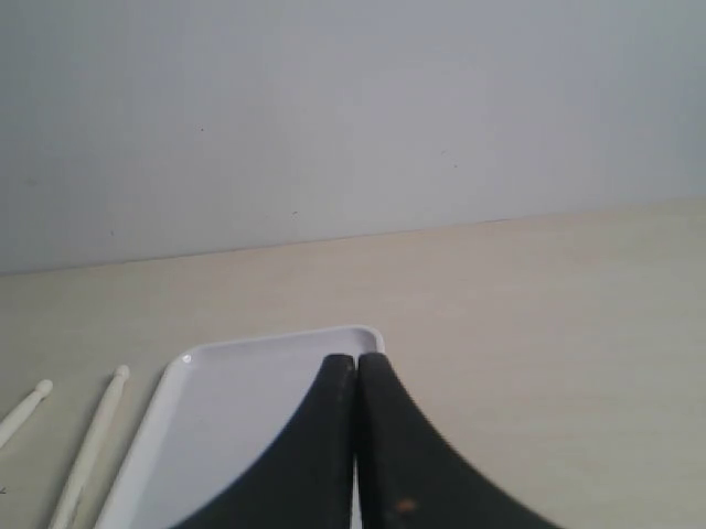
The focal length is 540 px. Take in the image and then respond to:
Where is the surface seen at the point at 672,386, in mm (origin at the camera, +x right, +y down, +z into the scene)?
(229, 104, 393)

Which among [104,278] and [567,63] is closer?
[567,63]

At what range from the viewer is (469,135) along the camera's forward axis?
636 mm

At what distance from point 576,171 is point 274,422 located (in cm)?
46.3

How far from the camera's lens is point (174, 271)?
2.254 feet

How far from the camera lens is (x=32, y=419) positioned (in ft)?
1.498

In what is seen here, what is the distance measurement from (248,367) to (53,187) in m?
0.397

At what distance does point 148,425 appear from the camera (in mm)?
418

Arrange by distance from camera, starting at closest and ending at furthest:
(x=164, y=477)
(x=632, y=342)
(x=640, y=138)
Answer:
1. (x=164, y=477)
2. (x=632, y=342)
3. (x=640, y=138)

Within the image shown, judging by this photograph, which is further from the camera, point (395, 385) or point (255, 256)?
point (255, 256)

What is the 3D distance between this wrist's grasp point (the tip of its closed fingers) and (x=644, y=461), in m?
0.300

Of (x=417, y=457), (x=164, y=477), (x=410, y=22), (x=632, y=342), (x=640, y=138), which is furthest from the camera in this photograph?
(x=640, y=138)

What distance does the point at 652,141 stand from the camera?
0.632m

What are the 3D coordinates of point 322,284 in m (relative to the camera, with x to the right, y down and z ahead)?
(-0.032, 0.048, 0.599)

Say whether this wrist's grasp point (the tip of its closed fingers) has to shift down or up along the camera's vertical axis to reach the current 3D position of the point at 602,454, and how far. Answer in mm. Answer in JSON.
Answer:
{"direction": "down", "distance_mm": 101}

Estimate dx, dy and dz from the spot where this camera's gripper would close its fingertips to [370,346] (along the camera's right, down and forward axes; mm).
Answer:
(15, 58, 354)

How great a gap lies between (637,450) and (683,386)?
7.8 cm

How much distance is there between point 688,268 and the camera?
0.531 meters

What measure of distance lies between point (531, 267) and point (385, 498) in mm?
538

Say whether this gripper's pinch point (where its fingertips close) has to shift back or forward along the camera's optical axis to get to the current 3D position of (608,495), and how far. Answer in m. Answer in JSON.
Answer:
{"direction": "forward", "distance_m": 0.200}

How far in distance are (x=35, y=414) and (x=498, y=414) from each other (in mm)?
376

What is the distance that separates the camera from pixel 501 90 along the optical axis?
610 mm

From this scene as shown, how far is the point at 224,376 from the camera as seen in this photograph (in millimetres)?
471

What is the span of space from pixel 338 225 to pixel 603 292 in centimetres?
32.3

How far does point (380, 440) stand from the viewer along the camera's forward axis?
8.2 centimetres

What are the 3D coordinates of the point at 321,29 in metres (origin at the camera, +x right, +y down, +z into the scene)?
(-0.032, -0.228, 0.585)

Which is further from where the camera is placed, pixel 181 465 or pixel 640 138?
pixel 640 138
